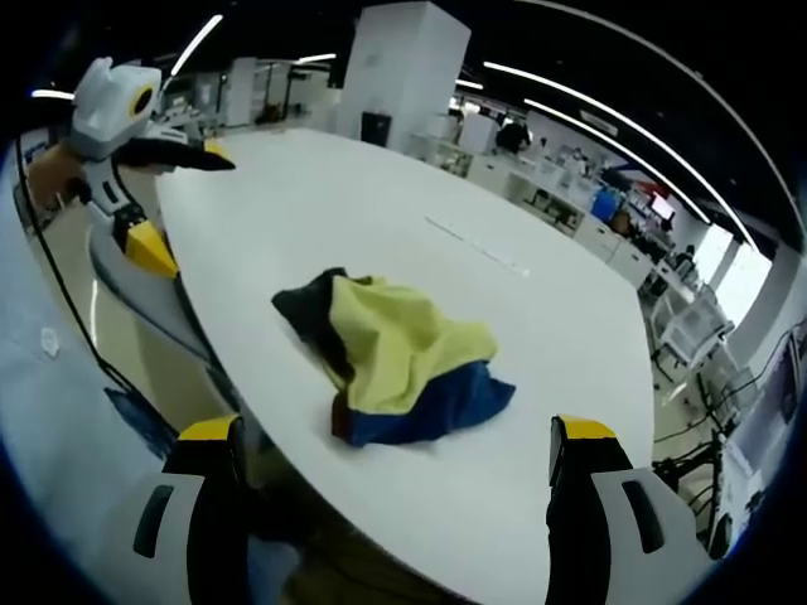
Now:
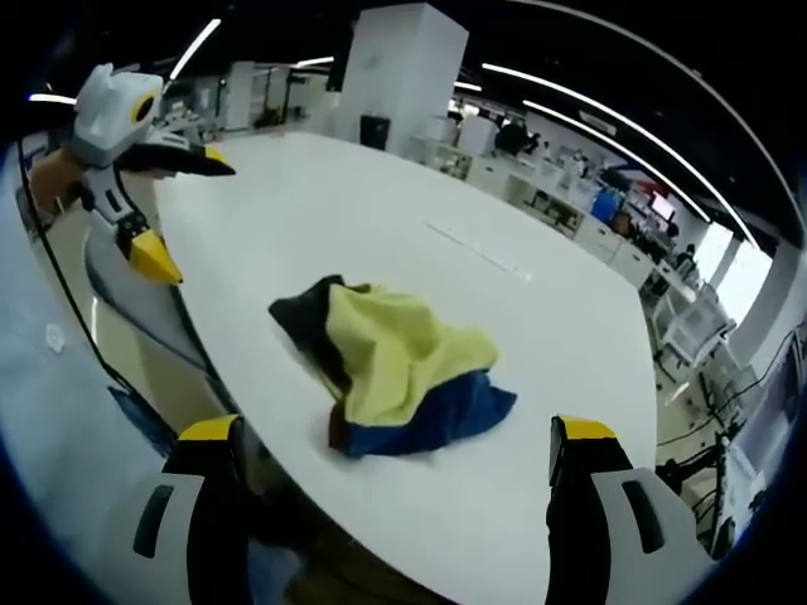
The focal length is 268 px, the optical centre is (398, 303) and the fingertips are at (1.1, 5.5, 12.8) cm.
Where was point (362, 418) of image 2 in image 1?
[364, 406]
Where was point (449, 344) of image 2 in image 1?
[449, 337]
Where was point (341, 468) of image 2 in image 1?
[343, 456]
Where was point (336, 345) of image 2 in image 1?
[339, 335]
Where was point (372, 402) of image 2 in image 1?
[374, 391]
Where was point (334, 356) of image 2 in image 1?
[337, 345]
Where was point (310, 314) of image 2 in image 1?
[314, 305]
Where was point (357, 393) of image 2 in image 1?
[360, 382]
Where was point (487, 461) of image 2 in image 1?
[487, 452]
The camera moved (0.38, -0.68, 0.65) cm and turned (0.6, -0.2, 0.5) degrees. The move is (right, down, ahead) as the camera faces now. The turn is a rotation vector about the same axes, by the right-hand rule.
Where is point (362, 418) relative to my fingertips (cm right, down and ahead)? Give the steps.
Same point in image 1: (364, 406)
Lens distortion: small
With the camera's turn undone = (364, 406) rotated by (-0.6, 0.2, -0.5) degrees = (366, 409)
Parallax in y = 409 - 418 = -9 px, too small to triangulate
Depth ≈ 22.3 cm
Right of the camera ≈ -3.2 cm
Down from the camera ≈ 10.4 cm
From the fingertips = (right, down, depth) - fingertips = (-3.2, 10.4, 22.3) - (1.1, 5.5, 12.8) = (-4.3, 4.9, 9.5) cm
Between the fingers? no
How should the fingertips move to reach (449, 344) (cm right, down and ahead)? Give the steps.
Same point in image 1: (449, 337)
Lens distortion: small
With the camera's turn undone = (449, 337) rotated by (-0.6, 0.2, -0.5) degrees = (450, 339)
Parallax in y = 339 - 344 = -5 px, too small to triangulate
Depth ≈ 31.2 cm
Right of the camera ≈ 6.1 cm
Down from the camera ≈ 5.0 cm
From the fingertips = (right, down, depth) - fingertips = (6.1, 5.0, 31.2) - (1.1, 5.5, 12.8) = (5.0, -0.5, 18.4) cm
Between the fingers? no
